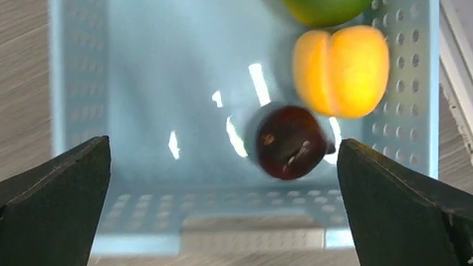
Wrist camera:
Q: If the dark purple fruit located at <291, 140> stays put, which way does the light blue basket located at <174, 35> go to reach it, right or left?
A: Right
Q: Does forward motion of 200 millimeters put the gripper's fingertips on the near side of the point level with the light blue basket located at <174, 35>? Return a boolean.
A: False
Q: is the dark purple fruit located at <291, 140> down or up from the light blue basket located at <174, 35> in the photo? one word answer
A: Down
